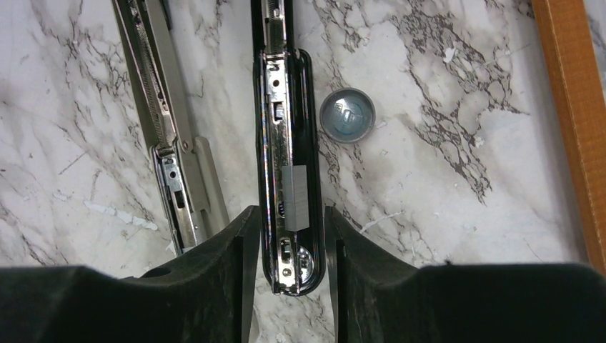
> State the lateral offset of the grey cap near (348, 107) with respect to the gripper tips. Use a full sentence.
To be in line with the grey cap near (348, 107), the fingertips should slide 31 millimetres to the right.
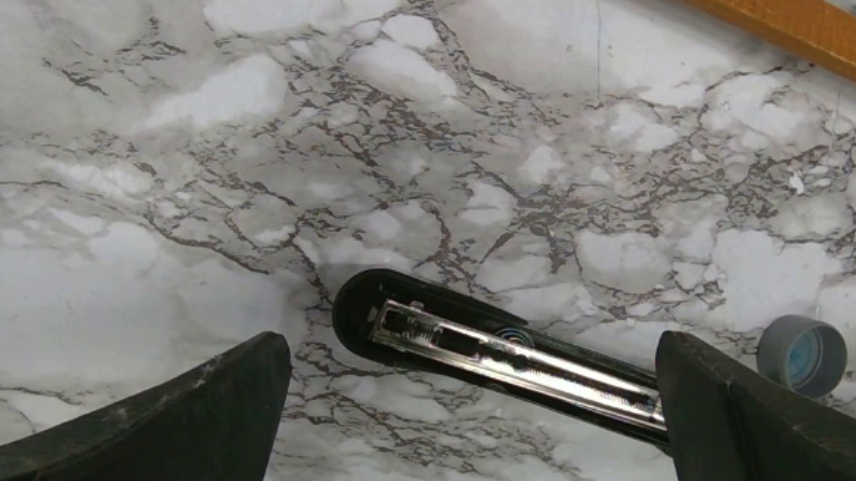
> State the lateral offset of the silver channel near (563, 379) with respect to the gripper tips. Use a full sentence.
To be in line with the silver channel near (563, 379), the fingertips should slide 26 millimetres to the right.
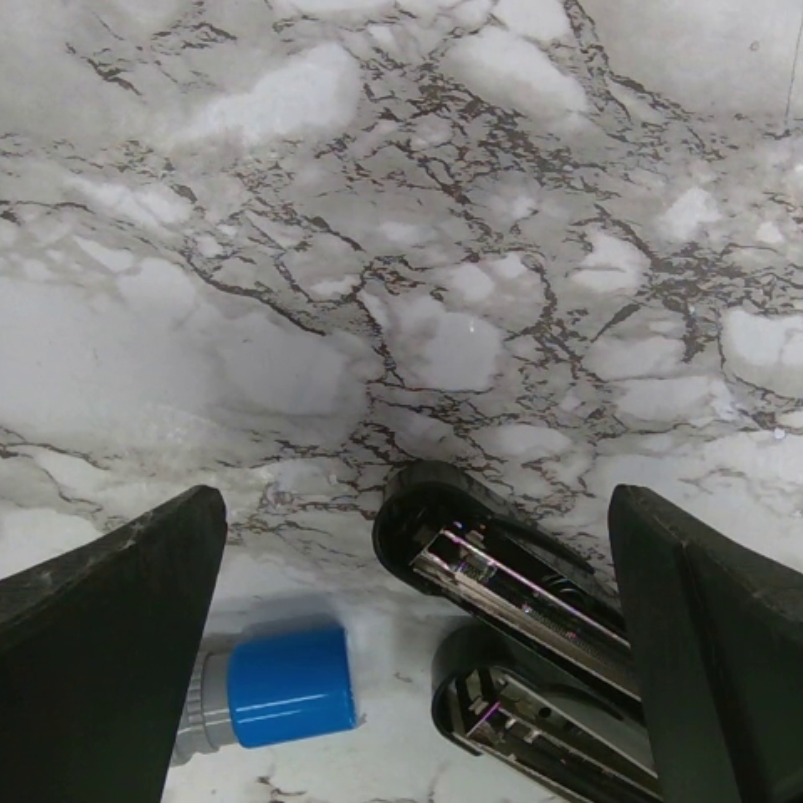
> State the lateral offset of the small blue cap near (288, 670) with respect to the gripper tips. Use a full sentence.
To be in line with the small blue cap near (288, 670), the fingertips should slide 36 millimetres to the left.
